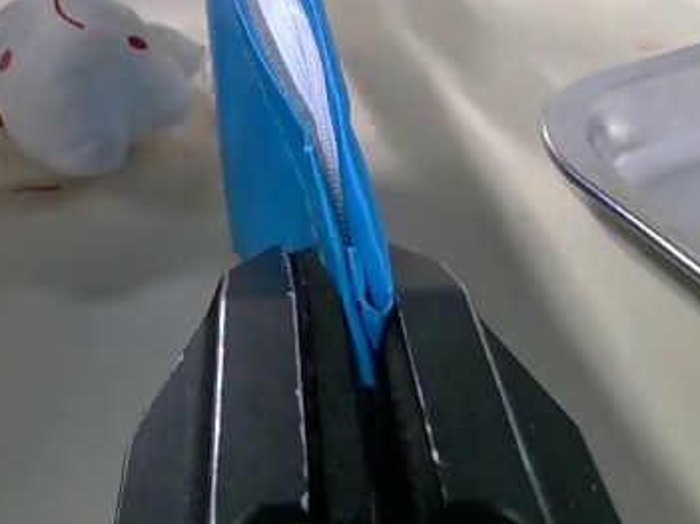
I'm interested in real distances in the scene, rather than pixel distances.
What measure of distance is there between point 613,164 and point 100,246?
0.164 metres

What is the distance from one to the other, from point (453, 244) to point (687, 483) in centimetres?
8.7

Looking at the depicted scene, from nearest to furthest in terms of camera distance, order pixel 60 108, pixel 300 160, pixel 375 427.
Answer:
pixel 375 427, pixel 300 160, pixel 60 108

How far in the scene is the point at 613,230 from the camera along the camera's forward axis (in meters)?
0.246

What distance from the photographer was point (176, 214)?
0.796 feet

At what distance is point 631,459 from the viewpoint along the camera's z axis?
7.21 inches

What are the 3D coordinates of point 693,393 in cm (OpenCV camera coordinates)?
(8.1, 3.1, 20.0)

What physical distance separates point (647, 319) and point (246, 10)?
5.53 inches

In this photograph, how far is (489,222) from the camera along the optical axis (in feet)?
0.808

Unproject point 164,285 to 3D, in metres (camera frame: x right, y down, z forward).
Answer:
(-0.053, 0.007, 0.219)

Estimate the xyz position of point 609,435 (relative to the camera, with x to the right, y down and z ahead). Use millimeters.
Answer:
(58, 39, 187)

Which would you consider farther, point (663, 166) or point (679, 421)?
point (663, 166)

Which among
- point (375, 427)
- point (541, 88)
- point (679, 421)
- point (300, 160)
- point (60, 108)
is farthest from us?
point (541, 88)

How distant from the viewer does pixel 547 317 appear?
215 millimetres

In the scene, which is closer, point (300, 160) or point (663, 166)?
point (300, 160)

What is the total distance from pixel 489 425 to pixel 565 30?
0.324 metres

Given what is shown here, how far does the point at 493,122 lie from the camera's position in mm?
293

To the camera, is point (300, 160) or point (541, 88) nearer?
point (300, 160)

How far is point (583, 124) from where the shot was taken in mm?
264

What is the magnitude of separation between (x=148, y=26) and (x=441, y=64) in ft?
0.413

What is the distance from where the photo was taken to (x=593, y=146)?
260 millimetres

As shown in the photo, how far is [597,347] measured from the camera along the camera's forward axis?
20.8 centimetres

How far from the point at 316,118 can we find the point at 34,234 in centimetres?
15.9
